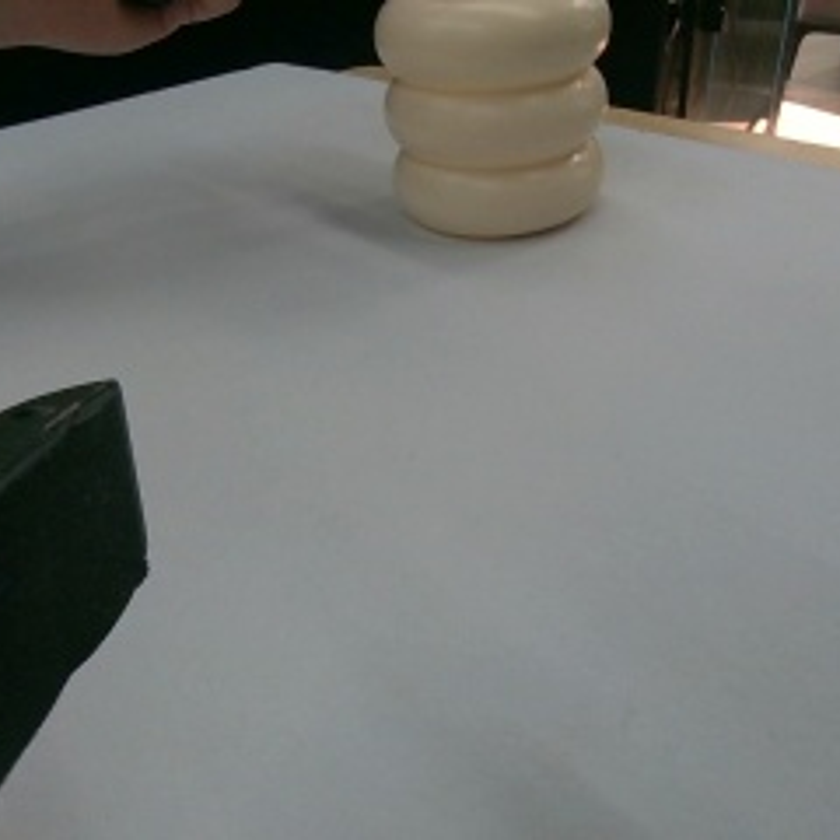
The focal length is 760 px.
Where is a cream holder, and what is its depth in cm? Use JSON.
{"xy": [498, 113], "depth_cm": 31.6}
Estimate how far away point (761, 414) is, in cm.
23.6
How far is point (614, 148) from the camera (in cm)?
45.1
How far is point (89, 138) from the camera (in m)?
0.539
